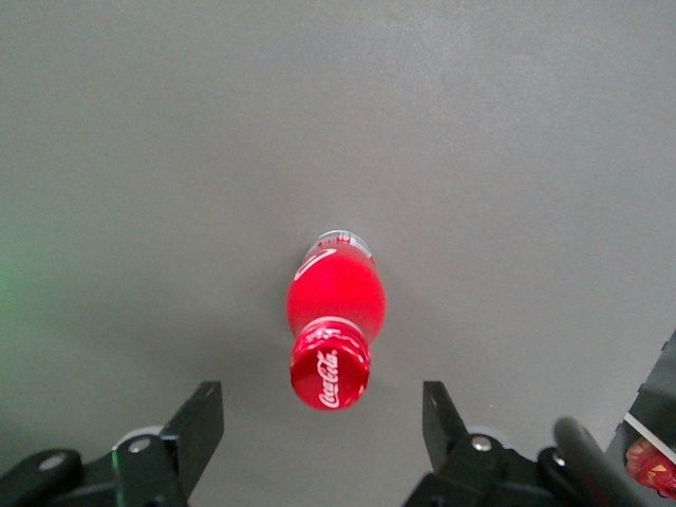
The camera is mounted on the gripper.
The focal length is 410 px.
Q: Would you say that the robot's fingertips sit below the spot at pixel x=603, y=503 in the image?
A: No.
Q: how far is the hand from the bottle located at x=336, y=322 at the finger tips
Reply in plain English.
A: The distance separating the bottle located at x=336, y=322 from the fingertips is 3 centimetres.
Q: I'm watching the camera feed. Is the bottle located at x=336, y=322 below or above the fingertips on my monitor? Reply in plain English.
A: The bottle located at x=336, y=322 appears above the fingertips in the shot.
